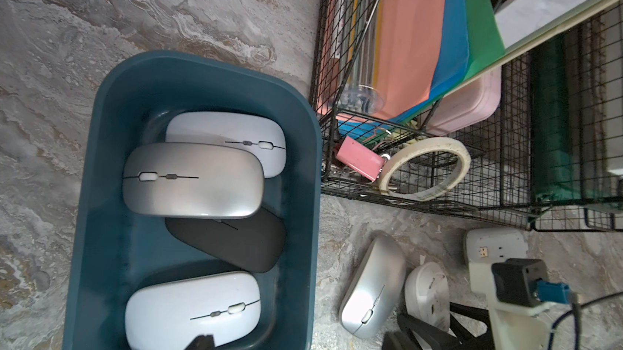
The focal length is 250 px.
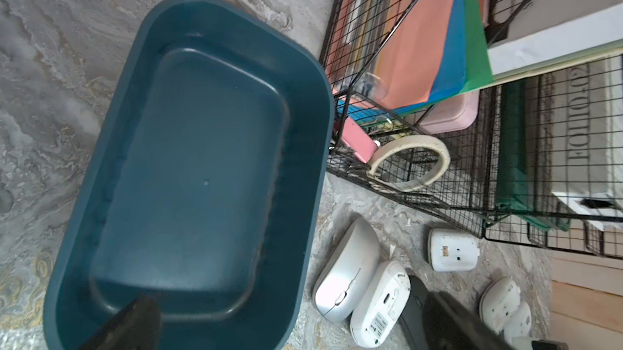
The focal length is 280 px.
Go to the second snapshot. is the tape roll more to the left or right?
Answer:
right
